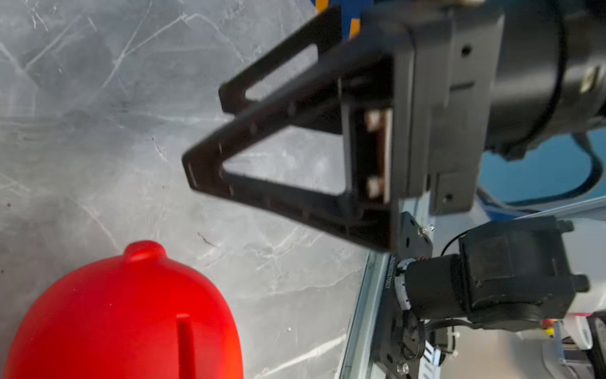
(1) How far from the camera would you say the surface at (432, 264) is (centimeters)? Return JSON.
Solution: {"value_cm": 39.0}
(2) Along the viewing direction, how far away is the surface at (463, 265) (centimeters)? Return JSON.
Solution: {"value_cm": 36.1}
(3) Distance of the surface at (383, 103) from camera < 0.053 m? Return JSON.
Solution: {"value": false}
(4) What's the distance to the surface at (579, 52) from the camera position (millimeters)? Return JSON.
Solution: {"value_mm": 140}
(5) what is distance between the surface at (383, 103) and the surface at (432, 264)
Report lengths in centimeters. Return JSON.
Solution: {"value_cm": 32.7}
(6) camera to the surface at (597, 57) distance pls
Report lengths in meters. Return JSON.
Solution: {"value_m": 0.141}
